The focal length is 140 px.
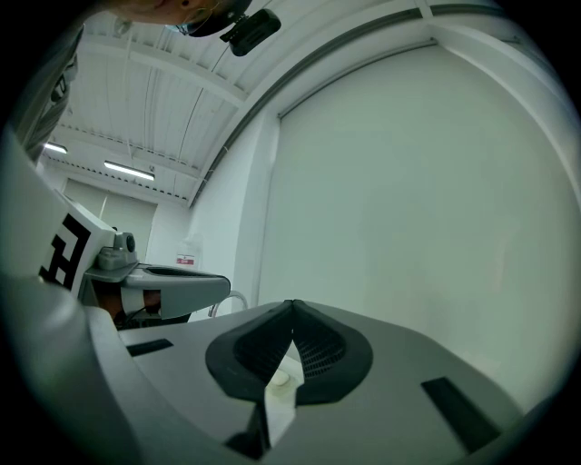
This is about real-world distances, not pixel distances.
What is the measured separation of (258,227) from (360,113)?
0.867m

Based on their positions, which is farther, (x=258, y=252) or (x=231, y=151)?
(x=231, y=151)

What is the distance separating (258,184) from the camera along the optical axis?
867mm

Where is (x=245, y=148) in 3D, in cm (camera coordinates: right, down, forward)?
(-40.8, -74.5, 107.8)

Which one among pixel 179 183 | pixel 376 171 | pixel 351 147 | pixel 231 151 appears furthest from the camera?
pixel 179 183

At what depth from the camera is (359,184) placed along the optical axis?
1.590 ft

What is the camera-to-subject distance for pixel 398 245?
35.0 centimetres

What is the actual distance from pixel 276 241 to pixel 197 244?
1.175m

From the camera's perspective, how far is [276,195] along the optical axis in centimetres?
84.3

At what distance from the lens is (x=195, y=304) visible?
0.362 feet

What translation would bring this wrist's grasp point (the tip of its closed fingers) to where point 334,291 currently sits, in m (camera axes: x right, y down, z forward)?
(0.160, 0.159, 0.345)

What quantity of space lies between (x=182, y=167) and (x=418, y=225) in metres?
3.423

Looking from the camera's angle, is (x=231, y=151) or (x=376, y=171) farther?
(x=231, y=151)

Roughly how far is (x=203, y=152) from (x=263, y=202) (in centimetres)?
213.0

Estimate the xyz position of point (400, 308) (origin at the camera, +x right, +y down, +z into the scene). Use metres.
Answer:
(0.311, 0.217, 0.299)

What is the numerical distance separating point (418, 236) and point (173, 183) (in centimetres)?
440.5

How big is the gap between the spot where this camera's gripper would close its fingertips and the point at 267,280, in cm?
64.8

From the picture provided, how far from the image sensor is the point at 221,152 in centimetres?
186.6

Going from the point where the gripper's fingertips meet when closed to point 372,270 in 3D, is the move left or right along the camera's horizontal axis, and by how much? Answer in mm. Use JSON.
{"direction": "right", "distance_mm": 262}

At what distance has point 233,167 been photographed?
118.2cm

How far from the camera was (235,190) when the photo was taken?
0.944 metres

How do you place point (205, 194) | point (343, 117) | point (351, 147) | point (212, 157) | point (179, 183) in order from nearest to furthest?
point (351, 147) → point (343, 117) → point (212, 157) → point (205, 194) → point (179, 183)

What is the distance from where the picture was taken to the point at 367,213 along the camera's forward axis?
441mm

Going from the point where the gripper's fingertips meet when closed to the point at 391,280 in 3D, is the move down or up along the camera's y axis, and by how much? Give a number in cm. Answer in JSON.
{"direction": "down", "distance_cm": 8.9}

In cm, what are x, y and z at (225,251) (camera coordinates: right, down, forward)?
(-41.5, 12.0, 81.2)

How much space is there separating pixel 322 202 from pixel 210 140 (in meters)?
2.261

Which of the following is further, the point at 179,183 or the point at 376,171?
the point at 179,183
